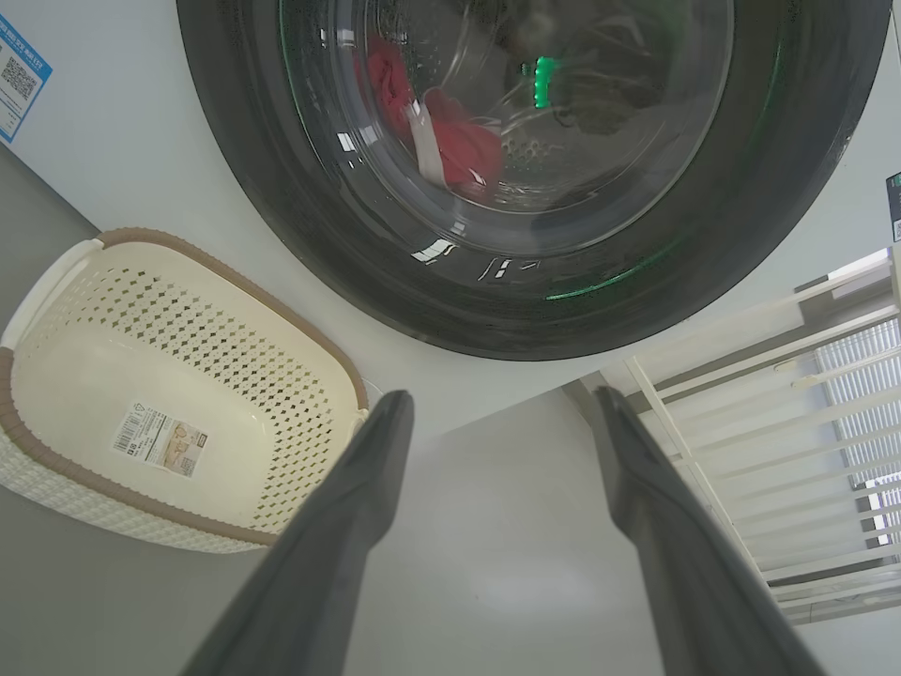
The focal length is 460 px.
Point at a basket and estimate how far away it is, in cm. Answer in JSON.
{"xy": [174, 414], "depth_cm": 48.5}
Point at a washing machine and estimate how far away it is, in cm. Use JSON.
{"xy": [515, 181], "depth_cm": 48.9}
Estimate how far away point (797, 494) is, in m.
2.025
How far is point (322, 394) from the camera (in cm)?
54.7
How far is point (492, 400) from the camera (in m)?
0.568
